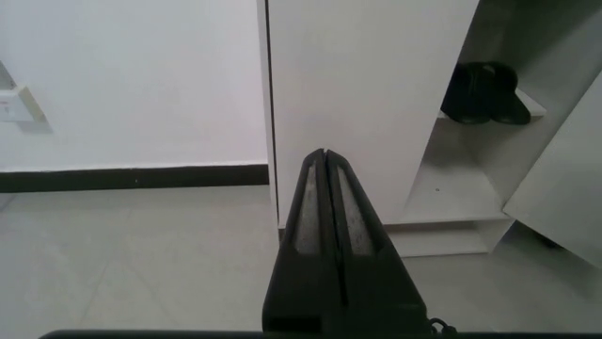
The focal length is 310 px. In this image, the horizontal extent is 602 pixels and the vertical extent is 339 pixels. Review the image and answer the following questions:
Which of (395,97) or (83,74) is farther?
(83,74)

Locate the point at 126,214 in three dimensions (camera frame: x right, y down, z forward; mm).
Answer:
(-464, 112, 815)

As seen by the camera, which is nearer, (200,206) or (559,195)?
(559,195)

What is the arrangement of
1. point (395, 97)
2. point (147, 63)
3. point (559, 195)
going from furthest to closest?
point (147, 63)
point (559, 195)
point (395, 97)

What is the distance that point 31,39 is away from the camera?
2.065 feet

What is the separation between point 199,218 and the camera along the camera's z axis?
0.807m

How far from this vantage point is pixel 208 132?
79.0cm

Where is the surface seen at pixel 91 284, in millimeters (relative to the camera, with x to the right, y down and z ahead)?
(-472, 256, 685)

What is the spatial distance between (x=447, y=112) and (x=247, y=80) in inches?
17.18

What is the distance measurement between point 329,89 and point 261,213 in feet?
1.536

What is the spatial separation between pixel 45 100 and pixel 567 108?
109.5cm

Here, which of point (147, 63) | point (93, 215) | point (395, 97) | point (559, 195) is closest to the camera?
point (395, 97)

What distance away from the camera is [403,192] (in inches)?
23.13

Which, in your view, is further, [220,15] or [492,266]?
[492,266]

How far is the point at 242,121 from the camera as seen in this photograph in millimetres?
776

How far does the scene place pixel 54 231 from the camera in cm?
77.8

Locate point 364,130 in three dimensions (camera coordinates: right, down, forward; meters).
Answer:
(0.106, -0.068, 0.486)

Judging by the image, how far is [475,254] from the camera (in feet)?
2.512

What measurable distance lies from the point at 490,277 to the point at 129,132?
97.0cm

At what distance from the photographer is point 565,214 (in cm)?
55.0

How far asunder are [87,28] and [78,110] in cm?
20.6

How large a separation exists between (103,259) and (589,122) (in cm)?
102.3

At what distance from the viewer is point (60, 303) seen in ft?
2.153
